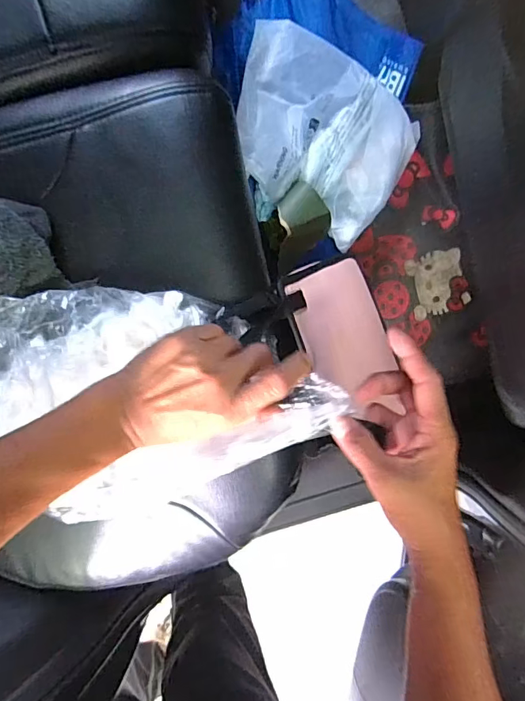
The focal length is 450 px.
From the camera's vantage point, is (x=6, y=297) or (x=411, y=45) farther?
(x=411, y=45)

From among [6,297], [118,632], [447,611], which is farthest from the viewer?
[118,632]

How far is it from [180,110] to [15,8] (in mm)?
168

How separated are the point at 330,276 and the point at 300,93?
31.4cm

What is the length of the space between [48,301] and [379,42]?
2.128 ft

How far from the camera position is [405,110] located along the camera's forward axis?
0.71 meters

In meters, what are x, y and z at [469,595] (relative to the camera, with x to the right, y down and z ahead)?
(0.155, 0.183, 0.340)

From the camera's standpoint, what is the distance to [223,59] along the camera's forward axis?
2.218ft

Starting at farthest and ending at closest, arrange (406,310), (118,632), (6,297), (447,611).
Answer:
(406,310) → (118,632) → (6,297) → (447,611)

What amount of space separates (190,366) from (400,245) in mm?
624

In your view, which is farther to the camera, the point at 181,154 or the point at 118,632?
the point at 118,632

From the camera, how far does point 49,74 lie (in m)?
0.43

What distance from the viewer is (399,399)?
39.3cm

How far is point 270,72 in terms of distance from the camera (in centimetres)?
67.4

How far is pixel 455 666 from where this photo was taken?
332 millimetres

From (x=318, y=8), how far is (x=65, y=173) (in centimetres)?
50.2

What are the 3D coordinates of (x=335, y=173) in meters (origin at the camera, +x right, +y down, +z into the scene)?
(0.114, -0.274, 0.703)

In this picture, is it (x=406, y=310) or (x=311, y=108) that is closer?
(x=311, y=108)

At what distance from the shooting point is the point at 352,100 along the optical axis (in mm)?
678

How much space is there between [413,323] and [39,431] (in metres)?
0.71

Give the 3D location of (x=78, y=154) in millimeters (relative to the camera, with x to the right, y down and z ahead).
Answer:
(-179, -190, 442)

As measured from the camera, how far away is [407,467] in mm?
340

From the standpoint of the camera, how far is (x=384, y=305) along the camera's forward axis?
847 mm
